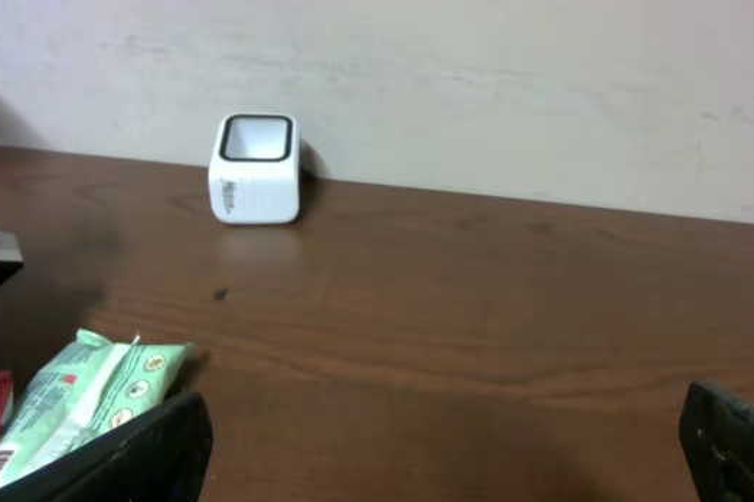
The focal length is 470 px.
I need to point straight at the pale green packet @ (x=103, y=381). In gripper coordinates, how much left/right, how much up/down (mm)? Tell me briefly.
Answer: You'd move 194 millimetres to the left and 105 millimetres down.
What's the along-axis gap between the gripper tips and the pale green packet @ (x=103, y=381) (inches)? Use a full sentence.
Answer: The fingertips would come level with the pale green packet @ (x=103, y=381) after a forward move of 6 inches.
